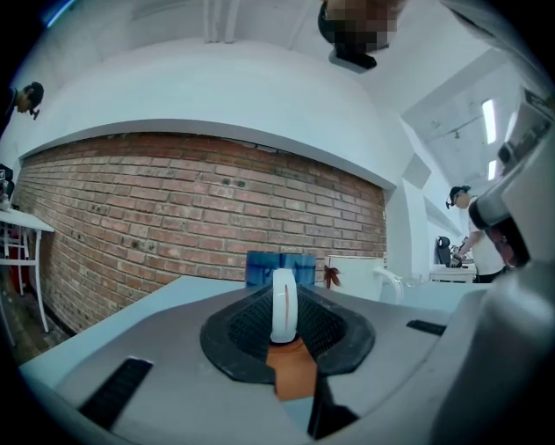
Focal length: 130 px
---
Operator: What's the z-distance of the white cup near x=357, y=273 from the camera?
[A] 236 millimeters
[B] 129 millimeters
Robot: [B] 129 millimeters
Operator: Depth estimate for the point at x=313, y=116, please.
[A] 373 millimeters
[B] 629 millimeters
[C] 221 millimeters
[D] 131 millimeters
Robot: [B] 629 millimeters
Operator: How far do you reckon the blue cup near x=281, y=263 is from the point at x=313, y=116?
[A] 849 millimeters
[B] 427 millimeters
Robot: [A] 849 millimeters
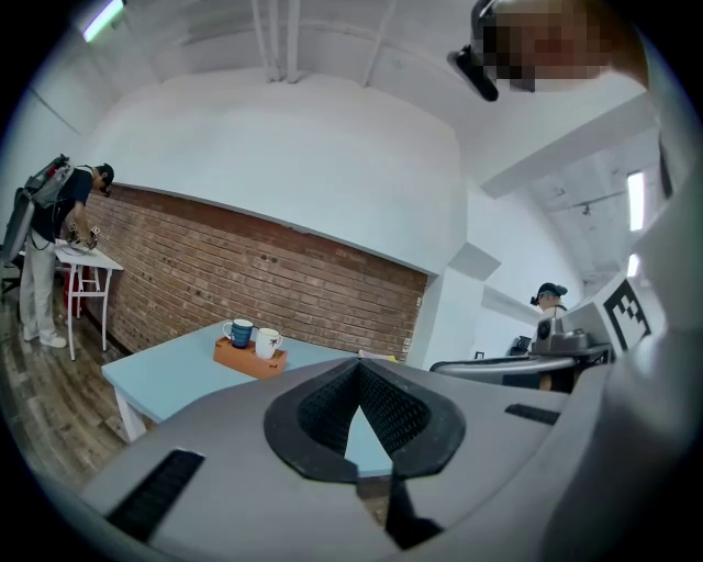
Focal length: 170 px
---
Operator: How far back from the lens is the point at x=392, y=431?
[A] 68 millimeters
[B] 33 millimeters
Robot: [A] 68 millimeters
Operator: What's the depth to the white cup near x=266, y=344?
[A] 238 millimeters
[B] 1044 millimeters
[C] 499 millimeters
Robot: [C] 499 millimeters
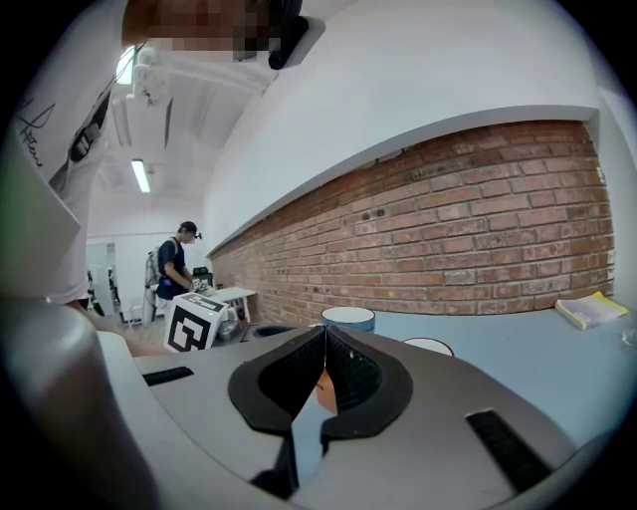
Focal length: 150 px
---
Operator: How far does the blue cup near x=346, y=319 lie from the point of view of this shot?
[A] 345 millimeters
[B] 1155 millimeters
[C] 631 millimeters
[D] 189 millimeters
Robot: [D] 189 millimeters
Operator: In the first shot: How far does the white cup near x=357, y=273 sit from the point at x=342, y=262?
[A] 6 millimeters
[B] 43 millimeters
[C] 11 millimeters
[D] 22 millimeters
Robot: [D] 22 millimeters
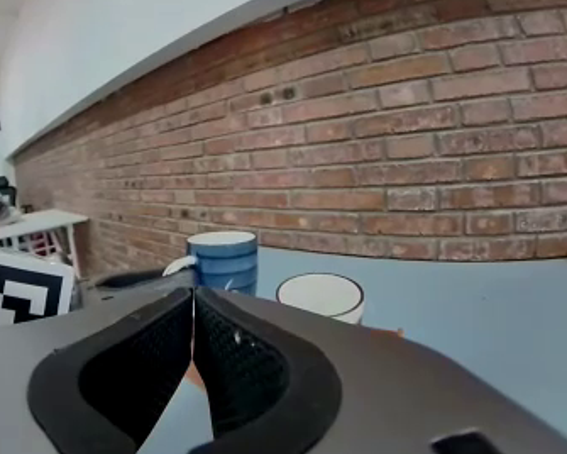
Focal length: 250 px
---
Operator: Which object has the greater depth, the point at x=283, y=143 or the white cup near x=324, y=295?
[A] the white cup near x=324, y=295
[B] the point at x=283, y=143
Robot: [B] the point at x=283, y=143
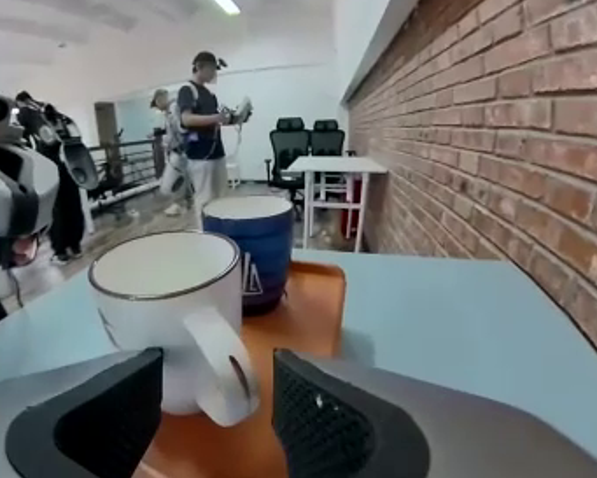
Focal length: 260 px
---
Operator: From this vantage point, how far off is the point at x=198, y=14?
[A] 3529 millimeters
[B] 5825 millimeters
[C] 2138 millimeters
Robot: [A] 3529 millimeters
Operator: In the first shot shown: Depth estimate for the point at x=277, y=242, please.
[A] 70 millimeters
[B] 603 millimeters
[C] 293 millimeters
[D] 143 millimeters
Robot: [B] 603 millimeters
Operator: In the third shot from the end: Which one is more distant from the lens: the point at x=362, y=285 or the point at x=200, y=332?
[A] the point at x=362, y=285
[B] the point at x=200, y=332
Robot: [A] the point at x=362, y=285
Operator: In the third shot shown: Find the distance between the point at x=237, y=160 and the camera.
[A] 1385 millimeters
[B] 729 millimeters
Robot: [A] 1385 millimeters
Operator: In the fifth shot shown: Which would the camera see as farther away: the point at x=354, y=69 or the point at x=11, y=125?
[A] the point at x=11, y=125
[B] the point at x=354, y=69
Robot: [B] the point at x=354, y=69
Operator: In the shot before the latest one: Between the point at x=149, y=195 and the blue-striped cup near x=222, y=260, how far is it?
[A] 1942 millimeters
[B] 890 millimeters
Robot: [B] 890 millimeters
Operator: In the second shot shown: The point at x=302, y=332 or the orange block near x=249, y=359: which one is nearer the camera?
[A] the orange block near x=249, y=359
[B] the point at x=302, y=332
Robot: [A] the orange block near x=249, y=359
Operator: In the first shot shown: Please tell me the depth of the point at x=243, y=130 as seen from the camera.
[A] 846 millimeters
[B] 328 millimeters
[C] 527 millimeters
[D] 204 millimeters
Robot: [C] 527 millimeters
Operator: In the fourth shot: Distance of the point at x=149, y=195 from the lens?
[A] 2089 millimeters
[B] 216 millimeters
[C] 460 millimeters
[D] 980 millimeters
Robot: [D] 980 millimeters
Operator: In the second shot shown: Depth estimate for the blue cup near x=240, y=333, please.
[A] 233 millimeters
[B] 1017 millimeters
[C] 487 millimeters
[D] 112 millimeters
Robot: [C] 487 millimeters
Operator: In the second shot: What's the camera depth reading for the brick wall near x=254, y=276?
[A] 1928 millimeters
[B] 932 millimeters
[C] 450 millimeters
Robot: [B] 932 millimeters
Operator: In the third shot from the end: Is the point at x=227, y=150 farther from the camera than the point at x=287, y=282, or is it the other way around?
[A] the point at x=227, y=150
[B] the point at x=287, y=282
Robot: [A] the point at x=227, y=150
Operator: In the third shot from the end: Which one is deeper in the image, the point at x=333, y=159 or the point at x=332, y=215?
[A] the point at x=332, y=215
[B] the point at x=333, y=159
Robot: [A] the point at x=332, y=215
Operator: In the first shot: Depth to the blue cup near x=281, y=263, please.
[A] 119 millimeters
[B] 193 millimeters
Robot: [A] 119 millimeters
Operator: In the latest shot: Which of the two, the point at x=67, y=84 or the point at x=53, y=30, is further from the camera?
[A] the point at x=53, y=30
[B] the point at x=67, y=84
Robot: [B] the point at x=67, y=84
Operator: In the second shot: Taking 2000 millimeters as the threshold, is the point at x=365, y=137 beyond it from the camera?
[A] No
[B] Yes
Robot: [A] No
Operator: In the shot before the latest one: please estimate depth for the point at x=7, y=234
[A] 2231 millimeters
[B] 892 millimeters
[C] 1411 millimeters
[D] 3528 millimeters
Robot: [B] 892 millimeters
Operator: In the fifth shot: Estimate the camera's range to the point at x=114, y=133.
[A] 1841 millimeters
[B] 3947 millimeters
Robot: [B] 3947 millimeters
